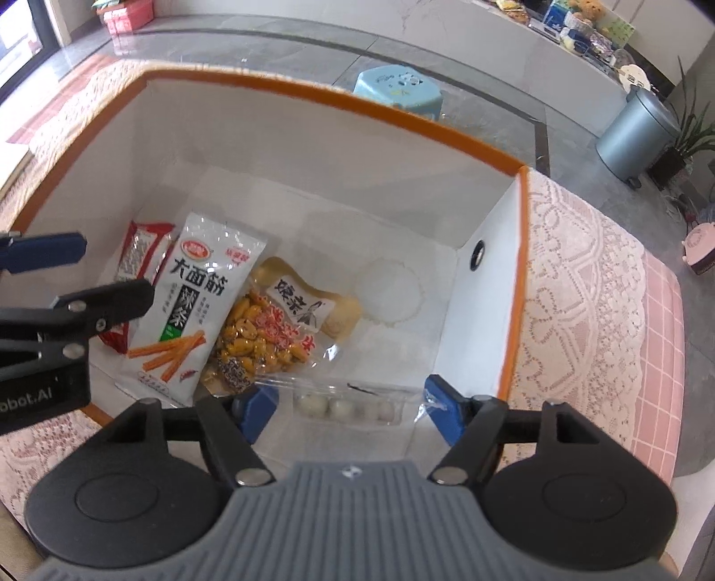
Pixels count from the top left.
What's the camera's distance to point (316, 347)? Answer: Roughly 224 mm from the viewpoint.
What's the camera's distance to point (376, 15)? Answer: Roughly 1024 mm from the viewpoint.
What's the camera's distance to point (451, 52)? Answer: Roughly 1083 mm from the viewpoint.
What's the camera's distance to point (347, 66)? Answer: Roughly 1004 mm from the viewpoint.
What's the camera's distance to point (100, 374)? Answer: Roughly 203 mm from the viewpoint.
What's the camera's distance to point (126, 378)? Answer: Roughly 194 mm from the viewpoint.
